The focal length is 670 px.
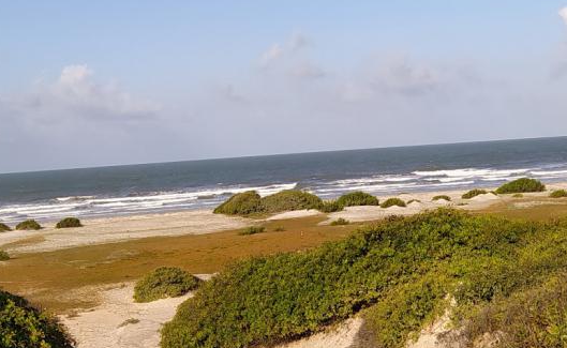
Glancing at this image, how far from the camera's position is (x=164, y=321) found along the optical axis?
60.7 feet

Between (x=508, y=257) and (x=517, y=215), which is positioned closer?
(x=508, y=257)

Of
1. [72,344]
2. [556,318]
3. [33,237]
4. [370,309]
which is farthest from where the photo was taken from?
[33,237]

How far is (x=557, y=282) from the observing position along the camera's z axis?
8.21 metres

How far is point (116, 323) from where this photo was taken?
61.0 ft

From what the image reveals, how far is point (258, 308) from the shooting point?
13636 millimetres

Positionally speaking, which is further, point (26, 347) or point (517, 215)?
point (517, 215)

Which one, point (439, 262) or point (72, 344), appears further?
point (439, 262)

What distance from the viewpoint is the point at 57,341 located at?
8.49 meters

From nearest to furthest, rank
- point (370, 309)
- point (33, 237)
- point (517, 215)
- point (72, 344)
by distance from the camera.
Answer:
point (72, 344)
point (370, 309)
point (517, 215)
point (33, 237)

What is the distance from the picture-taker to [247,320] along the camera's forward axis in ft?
44.8

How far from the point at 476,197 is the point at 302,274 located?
1422 inches

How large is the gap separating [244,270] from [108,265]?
15.6 m

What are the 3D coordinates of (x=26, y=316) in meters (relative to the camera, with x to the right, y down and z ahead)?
(-3.13, 1.75, 8.24)

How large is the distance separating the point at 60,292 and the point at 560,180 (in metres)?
58.0

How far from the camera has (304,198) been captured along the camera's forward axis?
51.2 m

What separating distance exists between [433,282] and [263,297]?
151 inches

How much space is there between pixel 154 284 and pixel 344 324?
10.1 metres

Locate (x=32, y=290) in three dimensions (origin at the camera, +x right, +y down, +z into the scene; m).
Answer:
(-8.99, 4.22, 24.30)

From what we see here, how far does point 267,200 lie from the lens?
171ft

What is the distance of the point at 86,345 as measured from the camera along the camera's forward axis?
650 inches

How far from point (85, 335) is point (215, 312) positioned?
207 inches

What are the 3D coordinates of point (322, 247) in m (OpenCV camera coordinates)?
(0.85, 1.63, 14.69)
